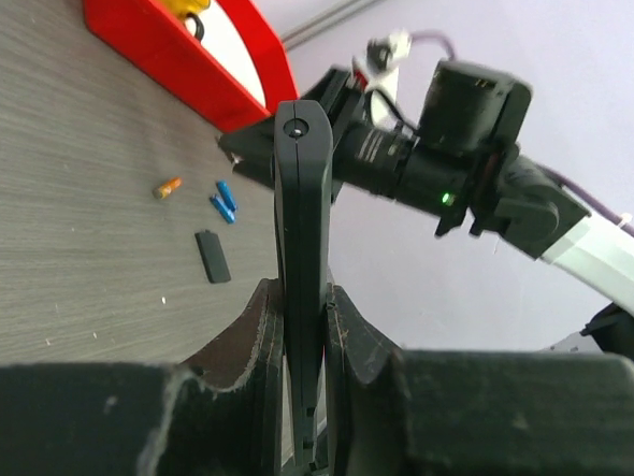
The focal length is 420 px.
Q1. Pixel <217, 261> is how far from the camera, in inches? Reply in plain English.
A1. The camera is separated from pixel <217, 261> by 18.0 inches.

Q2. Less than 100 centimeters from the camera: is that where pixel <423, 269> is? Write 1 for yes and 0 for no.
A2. 1

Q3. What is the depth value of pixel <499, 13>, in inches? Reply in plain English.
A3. The distance from the camera to pixel <499, 13> is 31.9 inches.

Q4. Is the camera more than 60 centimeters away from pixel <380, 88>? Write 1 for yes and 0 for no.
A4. 0

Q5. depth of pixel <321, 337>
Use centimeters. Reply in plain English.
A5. Pixel <321, 337> appears at a camera distance of 12.2 centimeters.

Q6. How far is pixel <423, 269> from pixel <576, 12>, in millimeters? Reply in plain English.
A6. The estimated distance from pixel <576, 12> to pixel <423, 269> is 548 millimeters.

